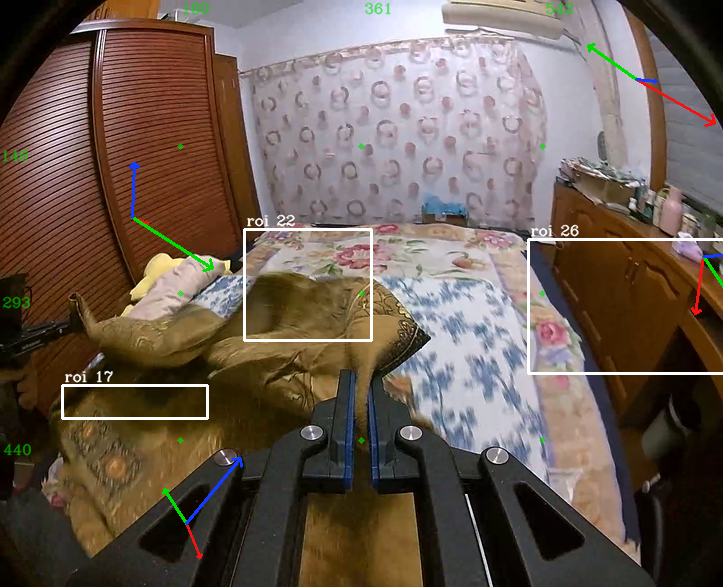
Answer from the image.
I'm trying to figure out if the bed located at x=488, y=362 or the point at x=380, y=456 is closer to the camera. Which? the point at x=380, y=456
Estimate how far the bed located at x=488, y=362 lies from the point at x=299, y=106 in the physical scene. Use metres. about 2.232 m
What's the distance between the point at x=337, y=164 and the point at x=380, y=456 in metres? about 2.156 m
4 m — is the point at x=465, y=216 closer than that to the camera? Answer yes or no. yes
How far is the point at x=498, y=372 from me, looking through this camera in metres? about 0.241 m
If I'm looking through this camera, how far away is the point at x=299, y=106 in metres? about 1.710 m
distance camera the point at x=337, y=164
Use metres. about 1.909 m
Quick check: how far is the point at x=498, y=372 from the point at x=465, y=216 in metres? about 1.681 m
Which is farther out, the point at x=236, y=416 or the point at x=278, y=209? the point at x=278, y=209
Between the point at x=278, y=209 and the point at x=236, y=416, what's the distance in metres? about 2.348 m
